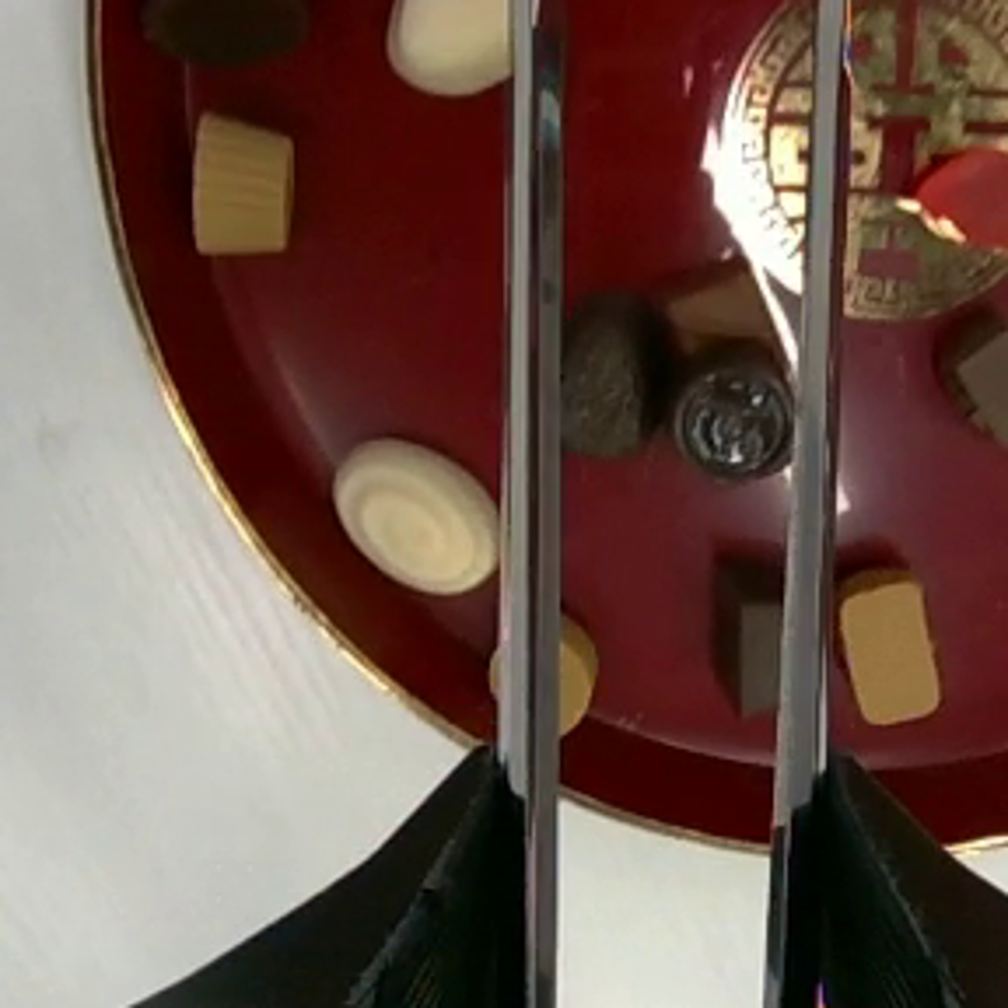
Side to side, the width of the dark chocolate is about 2.1 centimetres.
From the lens, the red plate is about 28.0 centimetres away.
Lengthwise, the dark chocolate comes in at around 3.2 centimetres.
The dark chocolate near x=617, y=376 and the red plate near x=323, y=299 are 6.4 centimetres apart.
